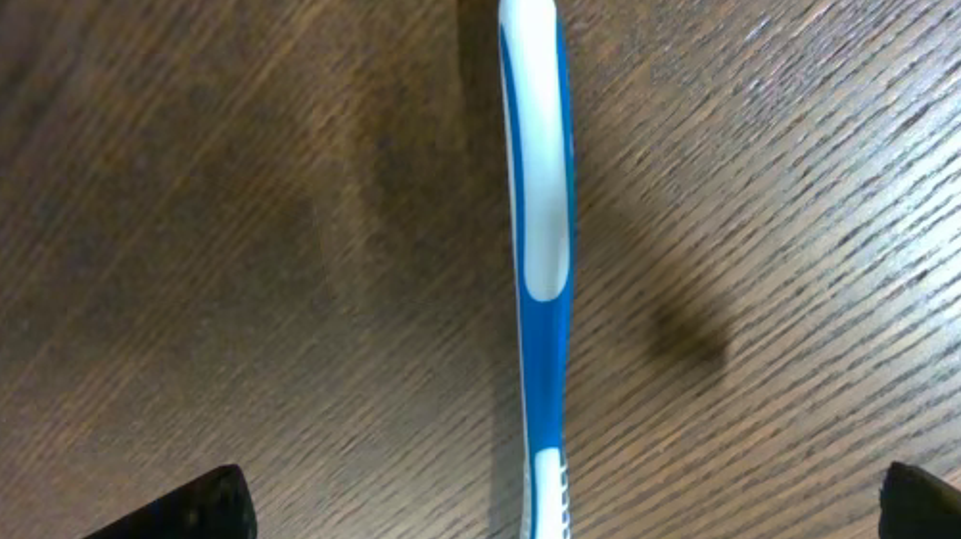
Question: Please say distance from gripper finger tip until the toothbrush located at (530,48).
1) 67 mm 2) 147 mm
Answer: 1

